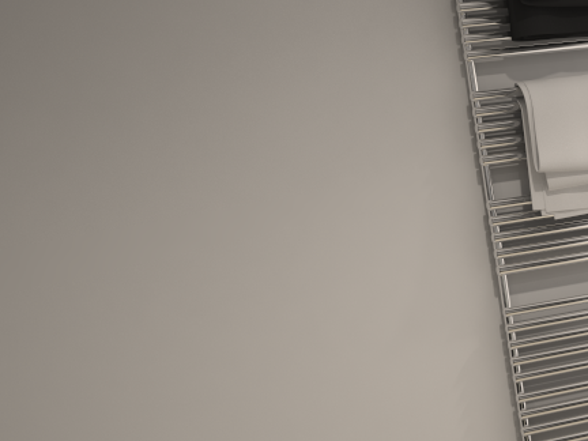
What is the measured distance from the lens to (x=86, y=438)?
93.5 inches

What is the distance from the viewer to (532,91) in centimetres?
253

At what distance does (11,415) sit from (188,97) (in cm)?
69

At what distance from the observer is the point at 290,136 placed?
8.16ft

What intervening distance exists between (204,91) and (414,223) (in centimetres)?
51

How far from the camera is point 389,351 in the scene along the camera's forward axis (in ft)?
8.22

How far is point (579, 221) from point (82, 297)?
1040 mm

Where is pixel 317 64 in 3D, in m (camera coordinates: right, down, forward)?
(0.05, -0.32, 2.51)

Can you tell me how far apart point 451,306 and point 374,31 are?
604 mm

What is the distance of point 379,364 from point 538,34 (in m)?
0.77

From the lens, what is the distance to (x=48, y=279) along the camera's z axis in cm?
238

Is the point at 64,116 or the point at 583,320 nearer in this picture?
the point at 64,116

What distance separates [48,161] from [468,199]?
2.82ft

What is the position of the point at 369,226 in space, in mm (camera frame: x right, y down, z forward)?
(157, 13, 2513)

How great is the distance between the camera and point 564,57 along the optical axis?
2627 mm

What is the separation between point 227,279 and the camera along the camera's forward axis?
2.45 meters

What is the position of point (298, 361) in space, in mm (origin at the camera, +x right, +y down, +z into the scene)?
(12, 283, 2466)

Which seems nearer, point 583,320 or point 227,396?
point 227,396

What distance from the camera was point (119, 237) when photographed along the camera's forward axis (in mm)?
2409

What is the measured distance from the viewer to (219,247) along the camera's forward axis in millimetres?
2446
